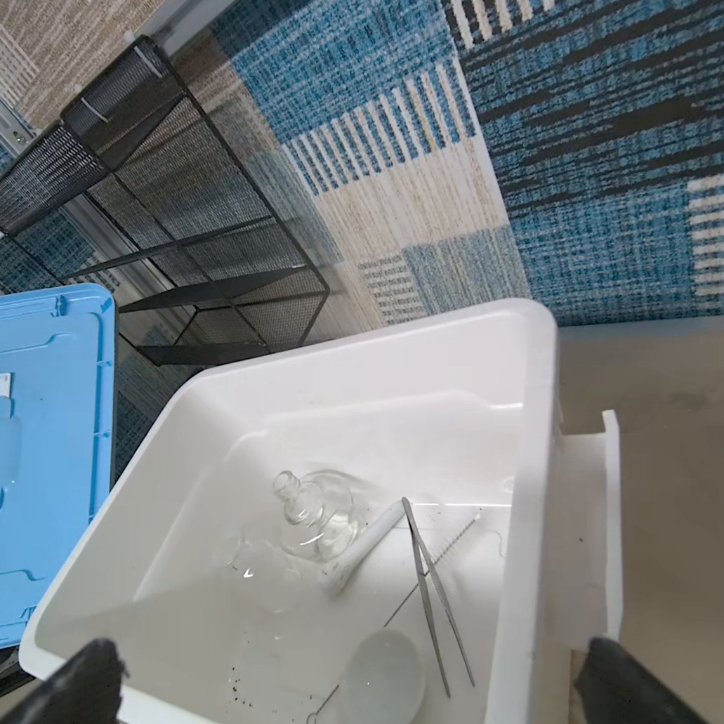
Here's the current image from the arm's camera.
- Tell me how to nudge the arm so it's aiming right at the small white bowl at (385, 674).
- 1.0 inches right / 9.1 inches down
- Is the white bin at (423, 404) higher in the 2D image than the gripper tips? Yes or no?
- yes
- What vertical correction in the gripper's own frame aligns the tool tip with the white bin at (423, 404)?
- 2.8 inches down
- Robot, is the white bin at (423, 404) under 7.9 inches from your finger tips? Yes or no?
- no
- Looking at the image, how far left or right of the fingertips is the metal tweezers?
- 2.3 inches right
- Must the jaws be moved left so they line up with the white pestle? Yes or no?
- yes
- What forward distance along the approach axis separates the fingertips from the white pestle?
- approx. 9.5 inches
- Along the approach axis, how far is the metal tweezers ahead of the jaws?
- approx. 9.6 inches
